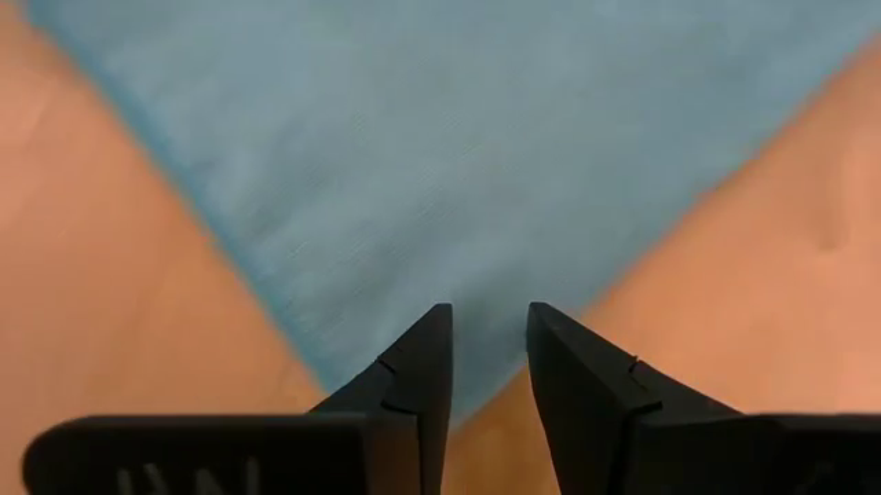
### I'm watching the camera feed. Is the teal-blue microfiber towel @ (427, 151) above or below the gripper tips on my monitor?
Above

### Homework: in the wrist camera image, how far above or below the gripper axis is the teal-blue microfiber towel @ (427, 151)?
Up: 3.7 cm

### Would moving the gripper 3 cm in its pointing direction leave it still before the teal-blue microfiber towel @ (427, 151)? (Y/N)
Y

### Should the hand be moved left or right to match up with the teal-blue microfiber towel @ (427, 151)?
Left

